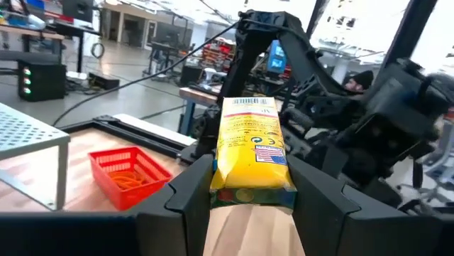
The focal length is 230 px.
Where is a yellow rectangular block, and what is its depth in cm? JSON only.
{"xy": [250, 152], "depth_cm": 9.9}
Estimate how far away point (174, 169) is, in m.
0.608
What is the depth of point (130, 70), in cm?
461.8
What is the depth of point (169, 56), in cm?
456.6
